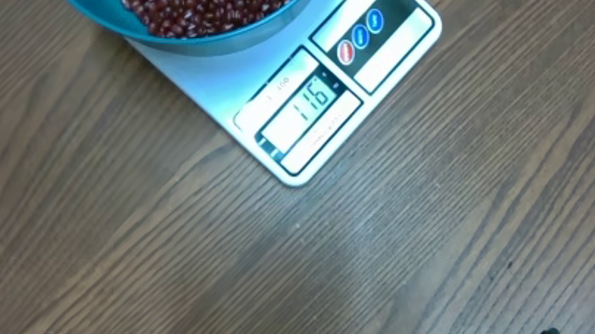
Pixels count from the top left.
the scale located at (332, 91) distance from lens (centimetres): 31.6
pixel (555, 175) distance from lens (centimetres): 32.2
pixel (329, 211) distance from lens (centimetres): 32.2
